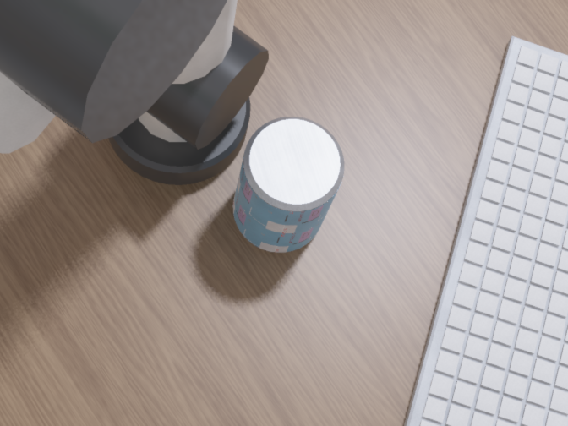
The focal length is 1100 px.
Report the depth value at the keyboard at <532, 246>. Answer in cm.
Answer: ~89.7 cm.
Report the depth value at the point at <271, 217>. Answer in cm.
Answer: ~80.9 cm.
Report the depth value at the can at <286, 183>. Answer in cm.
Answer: ~79.0 cm.
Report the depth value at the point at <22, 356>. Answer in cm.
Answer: ~83.7 cm.
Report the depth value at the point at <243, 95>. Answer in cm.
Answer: ~82.8 cm.
